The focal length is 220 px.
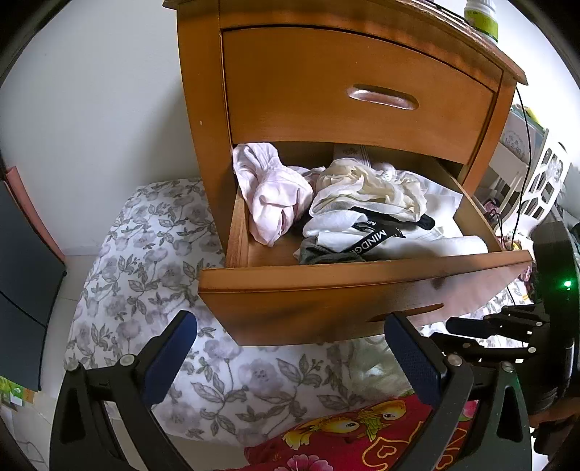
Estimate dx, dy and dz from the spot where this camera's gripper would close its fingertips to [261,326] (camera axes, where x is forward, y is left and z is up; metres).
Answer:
(0.058, 0.025, -0.036)

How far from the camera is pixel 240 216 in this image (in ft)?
0.72

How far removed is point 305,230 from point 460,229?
0.836 ft

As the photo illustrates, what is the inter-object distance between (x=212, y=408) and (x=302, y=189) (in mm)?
362

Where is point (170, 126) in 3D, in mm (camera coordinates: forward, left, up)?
(534, 361, 368)

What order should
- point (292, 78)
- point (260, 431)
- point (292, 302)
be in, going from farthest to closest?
point (260, 431) > point (292, 78) > point (292, 302)

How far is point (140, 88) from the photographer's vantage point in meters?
0.41

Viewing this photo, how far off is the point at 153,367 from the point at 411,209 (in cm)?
24.4

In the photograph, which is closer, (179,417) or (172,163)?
(179,417)

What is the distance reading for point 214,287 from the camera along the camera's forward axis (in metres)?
0.13

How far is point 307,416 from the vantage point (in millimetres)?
281

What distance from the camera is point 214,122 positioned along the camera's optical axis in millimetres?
219

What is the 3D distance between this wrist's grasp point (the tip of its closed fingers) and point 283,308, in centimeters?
2.8

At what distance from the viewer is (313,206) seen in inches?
9.36

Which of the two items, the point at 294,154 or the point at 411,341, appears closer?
the point at 411,341

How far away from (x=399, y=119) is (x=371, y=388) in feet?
1.37

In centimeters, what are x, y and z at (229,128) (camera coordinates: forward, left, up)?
(23.2, 7.1, 14.4)

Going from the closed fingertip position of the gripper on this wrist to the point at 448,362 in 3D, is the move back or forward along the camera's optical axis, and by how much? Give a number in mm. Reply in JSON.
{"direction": "back", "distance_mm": 70}

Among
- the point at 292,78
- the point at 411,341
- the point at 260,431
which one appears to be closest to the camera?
the point at 411,341

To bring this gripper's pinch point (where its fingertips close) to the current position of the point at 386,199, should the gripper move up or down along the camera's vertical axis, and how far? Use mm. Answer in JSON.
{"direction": "up", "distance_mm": 86}

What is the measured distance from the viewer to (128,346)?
12.97 inches

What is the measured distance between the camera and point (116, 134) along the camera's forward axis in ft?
1.66

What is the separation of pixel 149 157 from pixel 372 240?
2.457 feet

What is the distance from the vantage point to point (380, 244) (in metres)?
0.18

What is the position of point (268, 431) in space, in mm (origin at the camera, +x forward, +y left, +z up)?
(263, 32, -292)

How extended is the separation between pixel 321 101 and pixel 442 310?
281 mm

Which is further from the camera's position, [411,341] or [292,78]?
[292,78]
